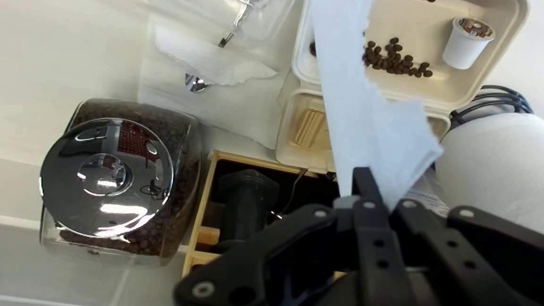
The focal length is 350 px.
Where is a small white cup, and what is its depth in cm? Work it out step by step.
Pixel: (463, 45)
Endpoints: (448, 38), (483, 49)
Size in the image = sqrt((483 - 448)^2 + (49 - 38)^2) = 37 px
Real size ≈ 4.1 cm
Distance = focal length * real size / size in the image = 350 * 4.1 / 37 = 38.8 cm
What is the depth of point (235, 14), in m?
0.412
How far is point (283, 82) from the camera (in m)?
0.466
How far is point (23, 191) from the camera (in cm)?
54.7
